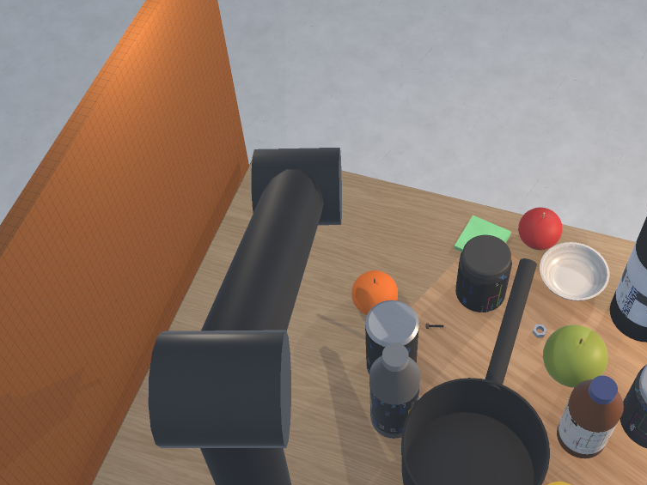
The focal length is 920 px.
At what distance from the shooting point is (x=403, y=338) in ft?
3.672

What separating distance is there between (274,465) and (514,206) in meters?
1.855

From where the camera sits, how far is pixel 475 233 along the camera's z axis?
1.335m

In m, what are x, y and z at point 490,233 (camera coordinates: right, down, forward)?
(0.240, -0.012, 1.334)

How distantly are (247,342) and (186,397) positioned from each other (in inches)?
1.94

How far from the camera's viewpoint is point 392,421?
1131mm

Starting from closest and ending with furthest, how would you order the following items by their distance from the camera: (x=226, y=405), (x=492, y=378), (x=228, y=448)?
1. (x=226, y=405)
2. (x=228, y=448)
3. (x=492, y=378)

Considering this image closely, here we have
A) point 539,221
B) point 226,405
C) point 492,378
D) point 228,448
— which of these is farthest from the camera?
point 539,221

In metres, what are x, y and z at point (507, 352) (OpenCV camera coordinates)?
(0.224, 0.134, 1.125)

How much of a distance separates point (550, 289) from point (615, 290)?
0.321ft

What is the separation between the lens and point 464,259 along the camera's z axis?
1203 millimetres

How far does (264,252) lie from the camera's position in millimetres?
690

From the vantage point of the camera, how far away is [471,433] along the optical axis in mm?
1172

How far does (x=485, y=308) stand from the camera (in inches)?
49.45

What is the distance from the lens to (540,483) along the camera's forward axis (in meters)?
1.040

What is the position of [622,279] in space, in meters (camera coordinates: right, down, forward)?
(0.386, 0.048, 1.197)

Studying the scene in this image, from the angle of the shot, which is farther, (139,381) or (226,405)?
(139,381)

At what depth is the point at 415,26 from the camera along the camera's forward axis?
279.9cm

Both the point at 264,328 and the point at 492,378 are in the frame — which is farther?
the point at 492,378

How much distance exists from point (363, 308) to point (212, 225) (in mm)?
309

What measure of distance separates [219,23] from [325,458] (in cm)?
59.4

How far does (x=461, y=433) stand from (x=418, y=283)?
9.06 inches
